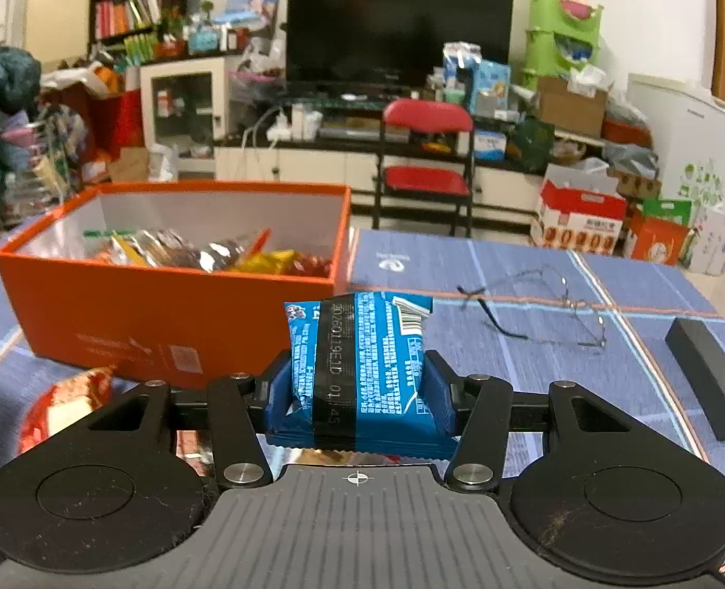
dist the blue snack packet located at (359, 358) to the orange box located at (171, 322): 15.3 centimetres.
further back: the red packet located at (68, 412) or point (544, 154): Point (544, 154).
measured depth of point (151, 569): 3.7 centimetres.
